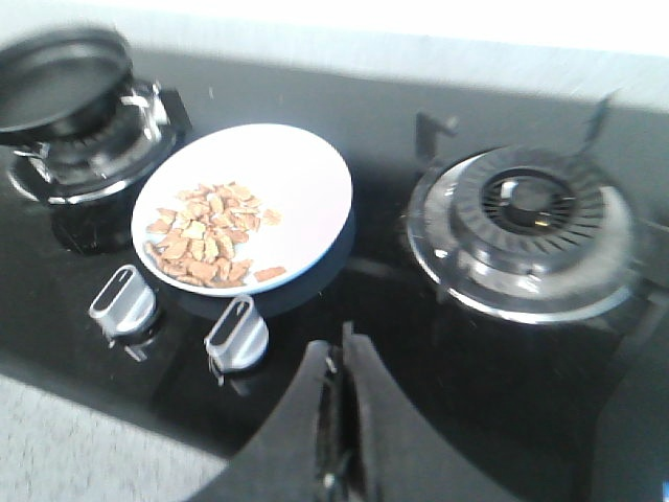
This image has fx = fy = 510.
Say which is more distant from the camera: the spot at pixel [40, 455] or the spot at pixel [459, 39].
the spot at pixel [459, 39]
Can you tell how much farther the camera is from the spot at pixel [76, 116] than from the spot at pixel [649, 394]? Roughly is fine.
118 millimetres
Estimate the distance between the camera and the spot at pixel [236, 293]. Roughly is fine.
386 millimetres
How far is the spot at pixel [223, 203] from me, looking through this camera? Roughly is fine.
449 millimetres
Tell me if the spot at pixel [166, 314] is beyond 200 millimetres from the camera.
yes
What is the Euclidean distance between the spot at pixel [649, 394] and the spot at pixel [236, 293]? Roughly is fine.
282 millimetres
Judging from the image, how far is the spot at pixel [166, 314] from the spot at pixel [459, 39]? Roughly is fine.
451 millimetres
